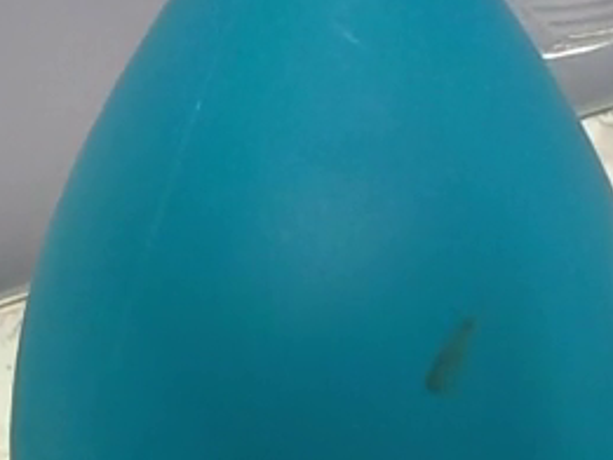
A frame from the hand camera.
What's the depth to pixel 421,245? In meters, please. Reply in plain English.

From the lens, pixel 421,245 is about 0.070 m away.

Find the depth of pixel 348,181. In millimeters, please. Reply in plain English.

Pixel 348,181 is at a depth of 70 mm.

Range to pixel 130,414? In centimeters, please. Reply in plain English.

The distance between the lens and pixel 130,414 is 7.2 cm.

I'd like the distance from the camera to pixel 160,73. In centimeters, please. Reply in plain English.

From the viewpoint of this photo, pixel 160,73 is 7.8 cm away.

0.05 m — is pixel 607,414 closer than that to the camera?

no

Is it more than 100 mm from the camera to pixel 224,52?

no

